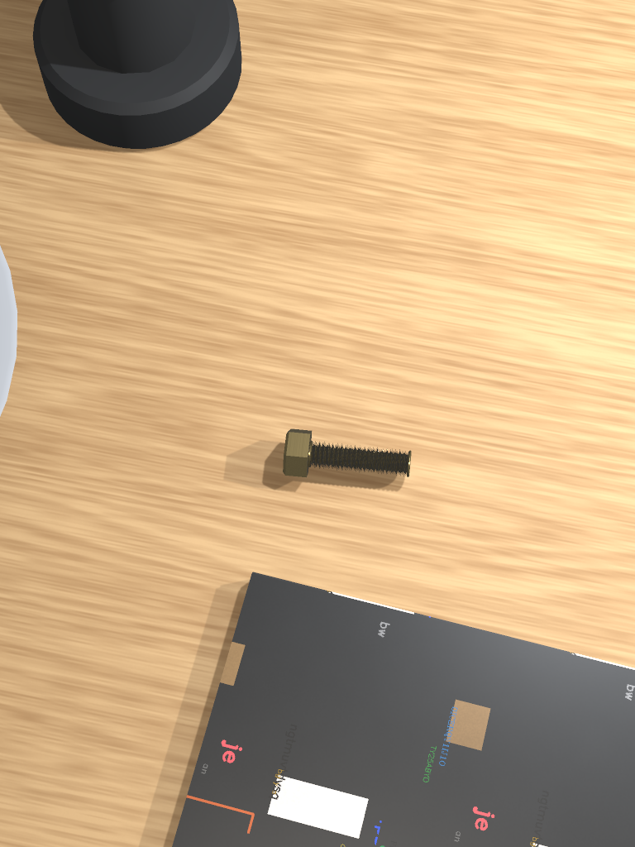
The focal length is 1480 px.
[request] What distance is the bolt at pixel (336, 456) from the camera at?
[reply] 0.625 metres
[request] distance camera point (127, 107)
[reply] 0.671 metres
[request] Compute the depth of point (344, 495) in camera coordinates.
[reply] 0.633 metres
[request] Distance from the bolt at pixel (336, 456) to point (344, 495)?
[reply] 0.019 metres
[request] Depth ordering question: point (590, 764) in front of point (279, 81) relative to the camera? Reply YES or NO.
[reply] YES
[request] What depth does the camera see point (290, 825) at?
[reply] 0.569 metres
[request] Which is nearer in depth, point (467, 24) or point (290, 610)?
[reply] point (290, 610)
